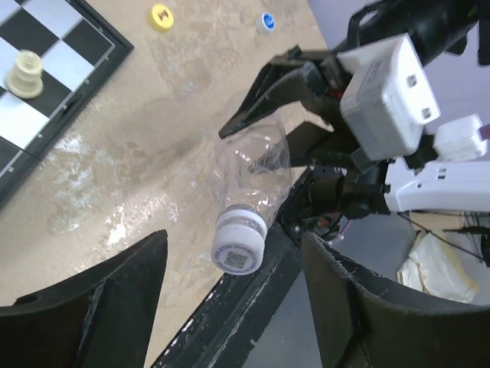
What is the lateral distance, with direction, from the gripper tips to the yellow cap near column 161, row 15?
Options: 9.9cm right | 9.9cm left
9.9cm left
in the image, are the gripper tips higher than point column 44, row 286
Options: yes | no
yes
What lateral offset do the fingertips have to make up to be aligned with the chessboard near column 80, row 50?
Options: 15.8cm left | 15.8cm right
15.8cm left
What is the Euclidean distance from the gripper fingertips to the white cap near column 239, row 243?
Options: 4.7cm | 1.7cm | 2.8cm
1.7cm
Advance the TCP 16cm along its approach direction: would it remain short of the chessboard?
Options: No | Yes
Yes
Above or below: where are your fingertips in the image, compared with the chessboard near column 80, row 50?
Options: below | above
below
